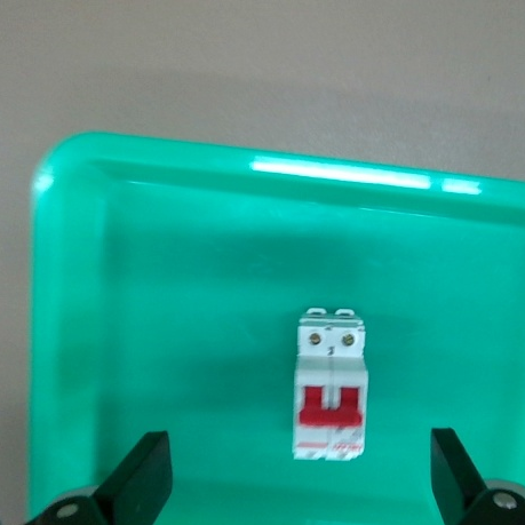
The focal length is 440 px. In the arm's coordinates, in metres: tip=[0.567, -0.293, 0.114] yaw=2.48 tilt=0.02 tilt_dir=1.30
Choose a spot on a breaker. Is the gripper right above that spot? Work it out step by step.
Breaker: pixel (329, 400)
Where the gripper would land: (305, 382)
Error right in the picture ~ 0.012 m
Error up in the picture ~ -0.009 m
Picture right, in the arm's axes = (cos(yaw), sin(yaw)) = (cos(2.48), sin(2.48)) = (-0.789, 0.614)
Picture up, in the arm's axes = (-sin(yaw), cos(yaw)) = (-0.614, -0.789)
Move = error right * picture right + error up * picture up = 0.012 * (-0.789, 0.614) + (-0.009) * (-0.614, -0.789) = (-0.004, 0.014) m
Goal = tip + move = (0.567, -0.293) + (-0.004, 0.014) = (0.563, -0.279) m
Length of the move = sqrt((-0.004)**2 + 0.014**2) = 0.015 m
Lined up (within 0.02 m)? 0.015 < 0.02, so yes
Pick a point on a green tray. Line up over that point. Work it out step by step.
Green tray: pixel (134, 287)
Where the gripper would land: (305, 382)
Error right in the picture ~ -0.109 m
Error up in the picture ~ 0.038 m
Picture right, in the arm's axes = (cos(yaw), sin(yaw)) = (cos(2.48), sin(2.48)) = (-0.789, 0.614)
Picture up, in the arm's axes = (-sin(yaw), cos(yaw)) = (-0.614, -0.789)
Move = error right * picture right + error up * picture up = -0.109 * (-0.789, 0.614) + 0.038 * (-0.614, -0.789) = (0.063, -0.097) m
Goal = tip + move = (0.567, -0.293) + (0.063, -0.097) = (0.630, -0.390) m
Length of the move = sqrt(0.063**2 + (-0.097)**2) = 0.116 m
Lined up before moving (within 0.02 m)? 0.116 >= 0.02, so no
